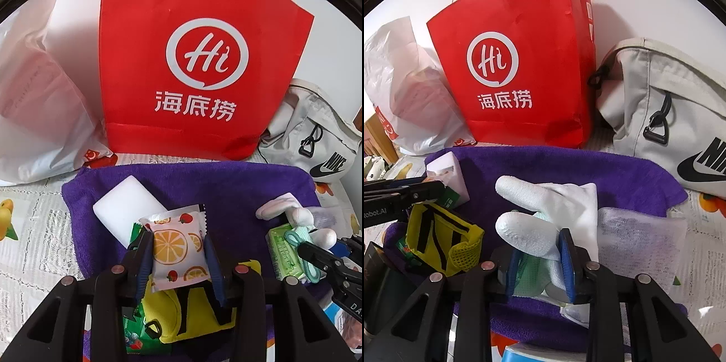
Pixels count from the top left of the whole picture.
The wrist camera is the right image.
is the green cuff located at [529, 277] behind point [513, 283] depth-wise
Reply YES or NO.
YES.
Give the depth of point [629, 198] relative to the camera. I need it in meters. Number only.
0.181
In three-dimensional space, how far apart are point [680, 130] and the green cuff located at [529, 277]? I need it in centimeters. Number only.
21.5
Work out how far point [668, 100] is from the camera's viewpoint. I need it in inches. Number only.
5.6
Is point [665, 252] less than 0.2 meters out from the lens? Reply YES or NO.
YES.
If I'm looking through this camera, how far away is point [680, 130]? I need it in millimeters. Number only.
147
